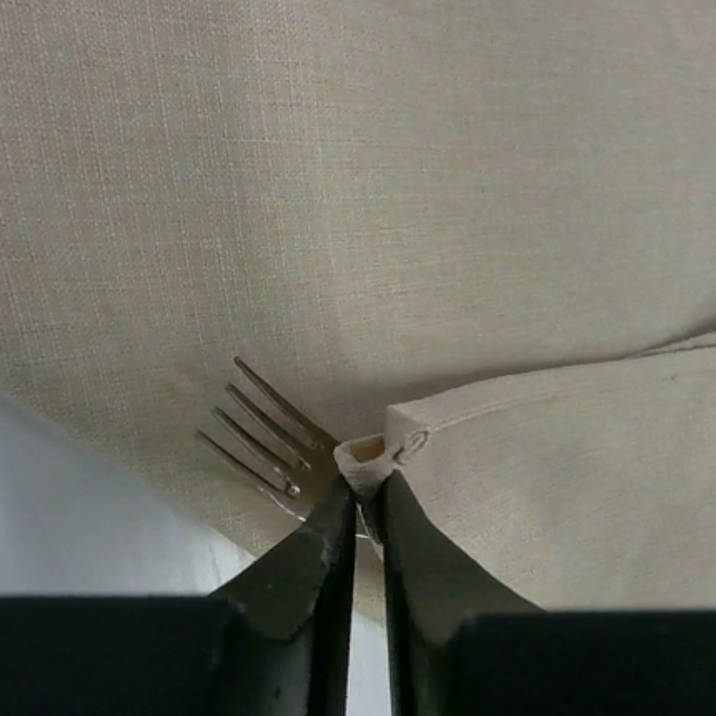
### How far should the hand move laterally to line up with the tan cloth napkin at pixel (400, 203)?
Around 0.011 meters to the right.

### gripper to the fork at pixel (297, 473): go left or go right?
Pretty sure it's left.

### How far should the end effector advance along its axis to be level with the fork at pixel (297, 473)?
Roughly 0.019 meters ahead of the tips.

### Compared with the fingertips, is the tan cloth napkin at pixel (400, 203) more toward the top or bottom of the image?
The tan cloth napkin at pixel (400, 203) is nearer the top of the image than the fingertips.

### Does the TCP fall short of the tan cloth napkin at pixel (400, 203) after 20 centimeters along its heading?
no

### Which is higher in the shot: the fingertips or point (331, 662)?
In the shot, the fingertips appear higher than point (331, 662).

